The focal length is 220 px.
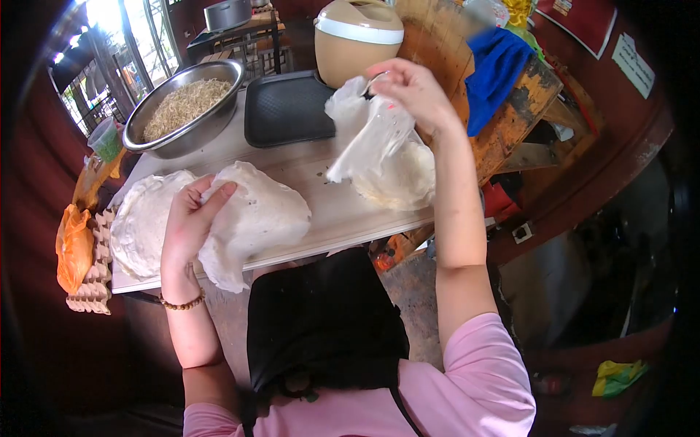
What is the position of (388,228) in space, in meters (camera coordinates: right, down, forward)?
(0.083, 0.020, 0.424)

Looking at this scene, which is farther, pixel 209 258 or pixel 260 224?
pixel 260 224

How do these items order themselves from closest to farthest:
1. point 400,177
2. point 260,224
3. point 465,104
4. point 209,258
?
point 209,258 < point 260,224 < point 465,104 < point 400,177

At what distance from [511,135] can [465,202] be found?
16.7cm

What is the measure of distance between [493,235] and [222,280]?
1277 mm

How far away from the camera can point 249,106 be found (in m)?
0.54

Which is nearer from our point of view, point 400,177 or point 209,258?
point 209,258

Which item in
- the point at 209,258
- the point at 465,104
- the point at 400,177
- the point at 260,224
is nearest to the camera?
the point at 209,258

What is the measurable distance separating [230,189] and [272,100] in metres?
0.46

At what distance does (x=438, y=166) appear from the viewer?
0.28 m

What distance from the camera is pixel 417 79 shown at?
0.23 meters

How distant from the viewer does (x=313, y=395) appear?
20.4 centimetres

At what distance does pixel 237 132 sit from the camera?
1.585ft

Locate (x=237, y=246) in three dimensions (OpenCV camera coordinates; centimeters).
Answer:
(-14.9, 3.8, 28.3)

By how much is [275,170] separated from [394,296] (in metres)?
0.90

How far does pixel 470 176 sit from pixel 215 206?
0.32 m

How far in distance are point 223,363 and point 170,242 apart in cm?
23.5

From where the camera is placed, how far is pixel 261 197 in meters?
0.27

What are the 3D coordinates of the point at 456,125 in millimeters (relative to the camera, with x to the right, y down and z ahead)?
(137, -116, 235)

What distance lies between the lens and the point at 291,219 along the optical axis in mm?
332

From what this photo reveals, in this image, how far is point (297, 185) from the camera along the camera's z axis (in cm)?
45.4

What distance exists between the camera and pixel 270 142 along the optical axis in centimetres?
47.9
